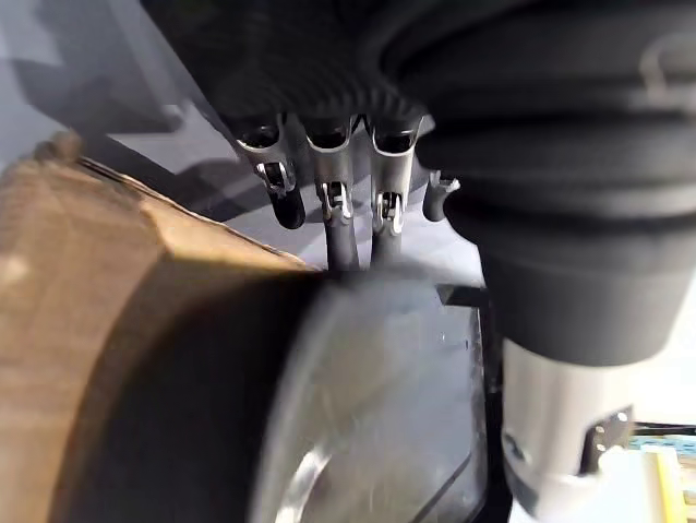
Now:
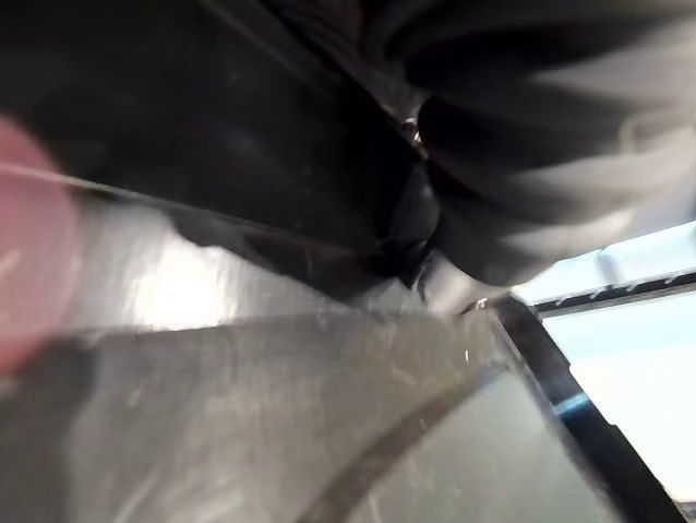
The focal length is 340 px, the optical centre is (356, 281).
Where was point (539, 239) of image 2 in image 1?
moved
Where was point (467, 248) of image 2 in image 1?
moved
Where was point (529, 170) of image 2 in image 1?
moved
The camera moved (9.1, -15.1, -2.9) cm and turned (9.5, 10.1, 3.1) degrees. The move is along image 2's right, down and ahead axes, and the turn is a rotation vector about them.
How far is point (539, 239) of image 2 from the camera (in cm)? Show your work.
Same point in image 1: it moved, so can't triangulate
Depth by eye ~ 8.3 cm
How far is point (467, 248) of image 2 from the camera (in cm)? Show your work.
Same point in image 1: it moved, so can't triangulate
Depth by eye ~ 9.6 cm
